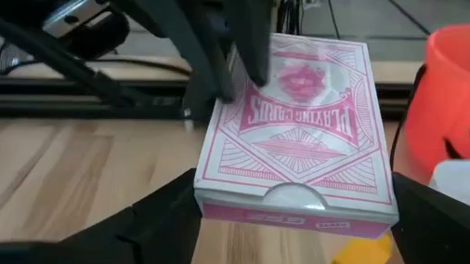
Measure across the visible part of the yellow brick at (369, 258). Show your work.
Real size ≈ 3.6 cm
Edges: (341, 251), (386, 262)
Size in pixels = √((386 − 341)² + (262 − 251)²) = 46 px
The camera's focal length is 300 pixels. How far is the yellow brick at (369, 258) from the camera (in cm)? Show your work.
Distance = focal length × real size / size in pixels = 300 × 3.6 / 46 = 23.5 cm
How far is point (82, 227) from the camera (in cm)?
28.6
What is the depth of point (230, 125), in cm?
11.0
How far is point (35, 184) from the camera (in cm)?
32.2
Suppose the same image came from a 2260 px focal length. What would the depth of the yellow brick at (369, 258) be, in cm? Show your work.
Distance = focal length × real size / size in pixels = 2260 × 3.6 / 46 = 176.9 cm
